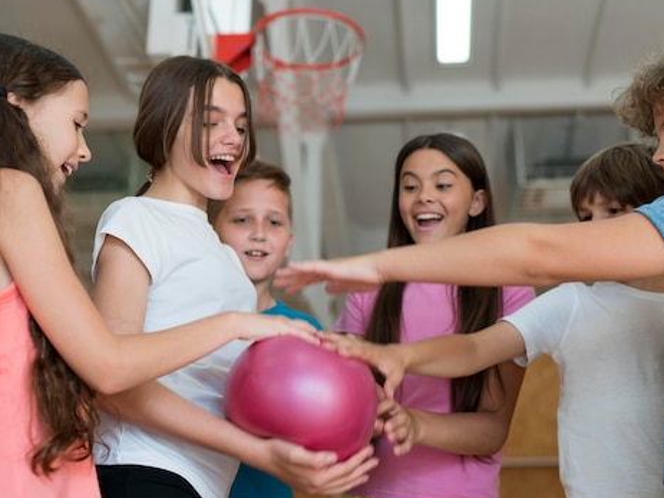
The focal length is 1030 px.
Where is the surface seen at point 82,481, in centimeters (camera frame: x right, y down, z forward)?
(-39, 36, 159)

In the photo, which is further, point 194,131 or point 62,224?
point 194,131

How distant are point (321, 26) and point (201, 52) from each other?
1.75 metres

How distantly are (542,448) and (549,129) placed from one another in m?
2.35

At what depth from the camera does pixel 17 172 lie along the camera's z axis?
1600 mm

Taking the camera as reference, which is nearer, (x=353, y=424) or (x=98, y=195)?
(x=353, y=424)

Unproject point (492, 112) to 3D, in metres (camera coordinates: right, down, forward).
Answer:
(1.13, -0.96, 7.28)

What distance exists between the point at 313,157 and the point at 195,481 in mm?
4842

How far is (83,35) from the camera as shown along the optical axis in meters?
6.54

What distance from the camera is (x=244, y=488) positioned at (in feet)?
8.00

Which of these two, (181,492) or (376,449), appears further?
(376,449)

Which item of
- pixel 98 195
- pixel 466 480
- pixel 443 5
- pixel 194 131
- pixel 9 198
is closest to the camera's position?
pixel 9 198

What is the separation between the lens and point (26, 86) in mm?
1753

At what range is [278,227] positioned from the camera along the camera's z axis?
9.11ft

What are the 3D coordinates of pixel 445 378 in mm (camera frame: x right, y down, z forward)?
(259, 295, 2346)

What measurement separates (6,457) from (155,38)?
149 inches

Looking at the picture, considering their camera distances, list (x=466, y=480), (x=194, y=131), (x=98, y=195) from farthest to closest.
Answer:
(x=98, y=195) > (x=466, y=480) > (x=194, y=131)

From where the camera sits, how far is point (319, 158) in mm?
6504

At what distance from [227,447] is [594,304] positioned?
95 cm

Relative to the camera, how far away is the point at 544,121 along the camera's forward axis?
7545mm

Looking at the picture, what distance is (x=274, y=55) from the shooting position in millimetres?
5584

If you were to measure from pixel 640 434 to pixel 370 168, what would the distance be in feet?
20.9

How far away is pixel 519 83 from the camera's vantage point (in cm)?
725
